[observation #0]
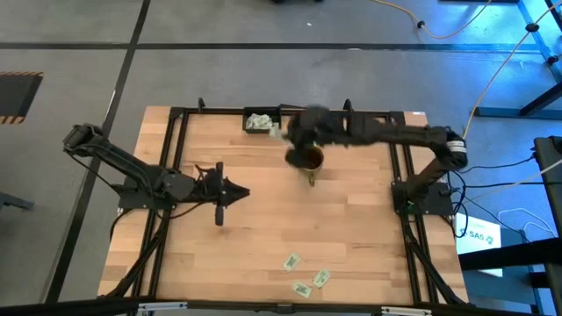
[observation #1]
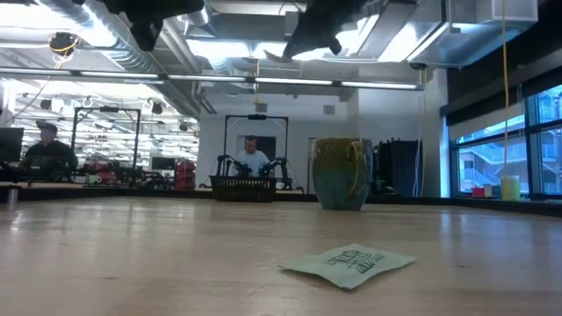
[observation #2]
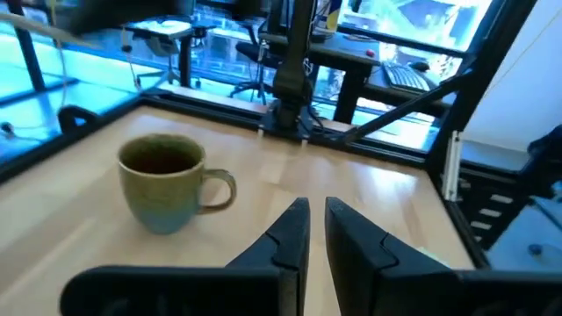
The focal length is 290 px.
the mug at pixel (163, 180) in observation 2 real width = 102 mm
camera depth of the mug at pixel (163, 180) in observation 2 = 313 mm
